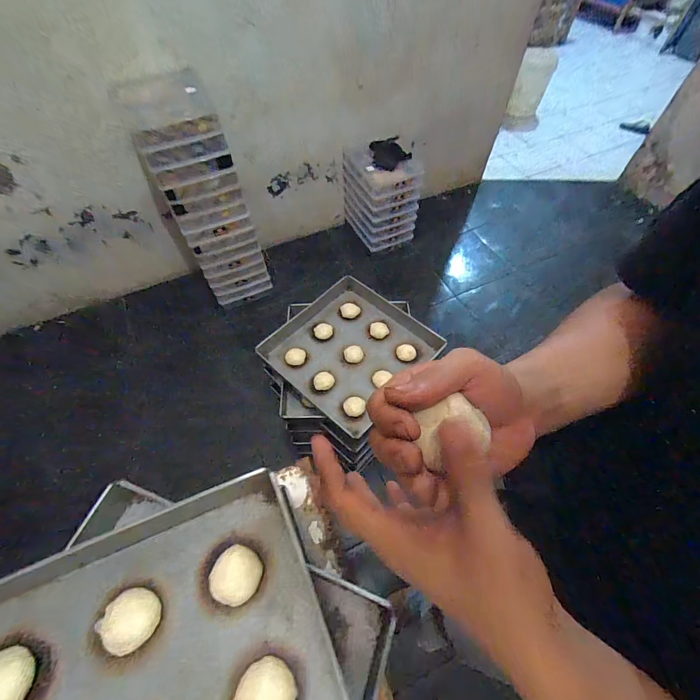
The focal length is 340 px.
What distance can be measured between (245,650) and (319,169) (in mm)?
1947

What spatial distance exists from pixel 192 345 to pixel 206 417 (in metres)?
0.412

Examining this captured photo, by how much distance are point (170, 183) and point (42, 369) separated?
1.080 metres

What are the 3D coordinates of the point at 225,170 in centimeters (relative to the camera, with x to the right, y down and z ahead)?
(-44.5, -64.4, 122.7)

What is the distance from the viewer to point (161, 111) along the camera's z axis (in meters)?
1.286

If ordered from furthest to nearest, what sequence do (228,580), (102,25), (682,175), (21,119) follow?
(682,175) → (21,119) → (102,25) → (228,580)

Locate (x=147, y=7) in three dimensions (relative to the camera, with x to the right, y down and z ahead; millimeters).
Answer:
(-519, -880, 880)

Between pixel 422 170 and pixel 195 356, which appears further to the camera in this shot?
pixel 195 356

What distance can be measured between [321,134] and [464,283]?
1035mm

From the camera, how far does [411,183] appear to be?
1632 millimetres

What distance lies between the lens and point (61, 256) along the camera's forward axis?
5.222 ft

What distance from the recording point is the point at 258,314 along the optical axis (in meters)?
1.974

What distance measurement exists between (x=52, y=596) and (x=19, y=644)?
45 millimetres

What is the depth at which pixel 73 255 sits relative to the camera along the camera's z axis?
1.616m

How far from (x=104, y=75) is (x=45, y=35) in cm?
15.5

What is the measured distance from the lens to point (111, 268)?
5.745 feet

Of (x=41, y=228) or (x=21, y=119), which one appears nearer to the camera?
(x=21, y=119)

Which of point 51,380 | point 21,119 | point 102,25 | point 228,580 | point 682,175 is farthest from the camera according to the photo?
point 51,380

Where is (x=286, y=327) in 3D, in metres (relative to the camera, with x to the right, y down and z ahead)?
(-0.199, -0.070, 1.073)

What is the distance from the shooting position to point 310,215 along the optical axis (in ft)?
6.759

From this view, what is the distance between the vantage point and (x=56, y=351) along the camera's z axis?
160.9 centimetres

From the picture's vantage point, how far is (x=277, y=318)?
203.2 centimetres

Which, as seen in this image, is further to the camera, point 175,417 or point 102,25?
point 175,417
